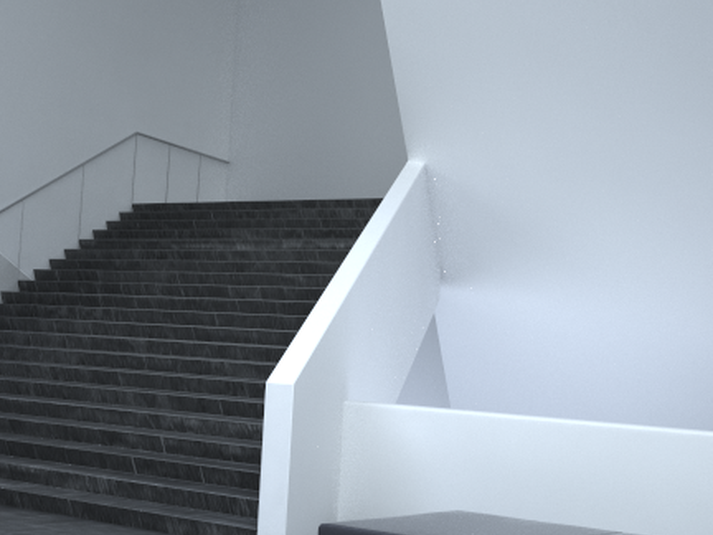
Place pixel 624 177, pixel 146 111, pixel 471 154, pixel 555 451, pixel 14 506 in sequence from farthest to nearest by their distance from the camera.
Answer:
pixel 146 111 > pixel 471 154 > pixel 624 177 > pixel 14 506 > pixel 555 451

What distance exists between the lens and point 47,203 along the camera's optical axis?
65.7 ft

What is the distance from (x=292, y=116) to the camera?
2473 cm

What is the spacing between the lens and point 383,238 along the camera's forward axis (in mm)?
14479

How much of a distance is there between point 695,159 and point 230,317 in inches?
211

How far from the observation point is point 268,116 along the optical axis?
25.1 m

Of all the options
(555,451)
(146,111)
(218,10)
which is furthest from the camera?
(218,10)

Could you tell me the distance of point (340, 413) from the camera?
12828mm

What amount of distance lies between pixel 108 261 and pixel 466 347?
16.1 feet

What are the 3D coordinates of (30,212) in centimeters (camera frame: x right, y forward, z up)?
(-442, 1962, 75)

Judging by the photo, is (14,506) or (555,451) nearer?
(555,451)

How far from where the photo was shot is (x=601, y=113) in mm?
14289

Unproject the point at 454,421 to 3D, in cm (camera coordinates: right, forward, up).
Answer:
(81, 1226, -127)

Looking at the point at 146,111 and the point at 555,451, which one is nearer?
the point at 555,451

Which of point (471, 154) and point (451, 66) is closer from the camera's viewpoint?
point (451, 66)

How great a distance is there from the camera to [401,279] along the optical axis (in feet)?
51.2

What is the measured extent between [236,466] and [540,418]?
8.52ft

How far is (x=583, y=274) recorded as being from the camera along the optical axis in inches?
653

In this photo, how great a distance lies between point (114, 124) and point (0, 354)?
5817mm

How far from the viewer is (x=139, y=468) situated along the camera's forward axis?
1291 centimetres

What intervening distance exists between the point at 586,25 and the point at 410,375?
10.3m

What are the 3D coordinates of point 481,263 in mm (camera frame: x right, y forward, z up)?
(1489, 17703, 56)

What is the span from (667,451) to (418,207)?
592cm
